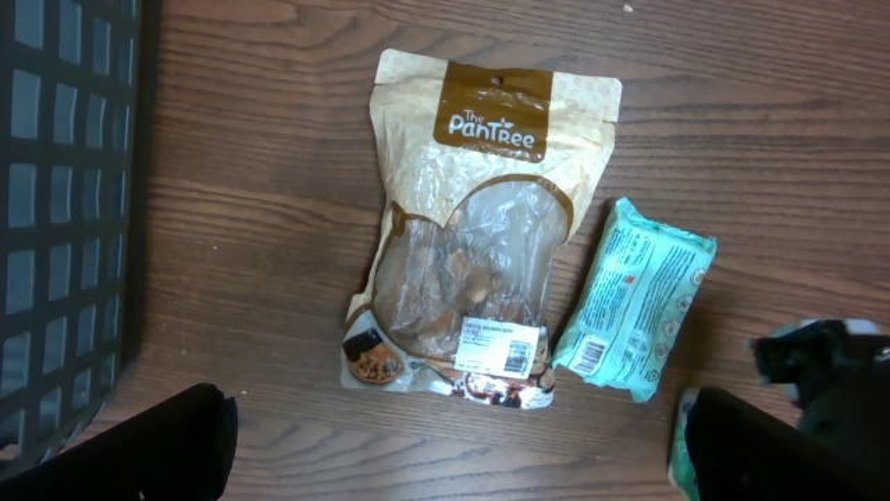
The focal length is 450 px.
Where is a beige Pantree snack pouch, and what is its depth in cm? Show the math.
Location: (495, 137)
Edge pixels: (457, 394), (499, 69)
Apparent size = sqrt((499 - 457)^2 + (394 - 69)^2) = 328 px
Real size: about 21.6 cm
Depth = focal length * real size / apparent size = 450 * 21.6 / 328 = 29.6 cm
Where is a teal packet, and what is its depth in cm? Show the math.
Location: (654, 258)
Edge pixels: (597, 384), (665, 226)
Apparent size = sqrt((665 - 597)^2 + (384 - 226)^2) = 172 px
Real size: about 11.6 cm
Depth = focal length * real size / apparent size = 450 * 11.6 / 172 = 30.3 cm
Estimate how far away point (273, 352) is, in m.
0.322
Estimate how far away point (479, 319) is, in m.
0.286
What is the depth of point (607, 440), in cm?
33.8
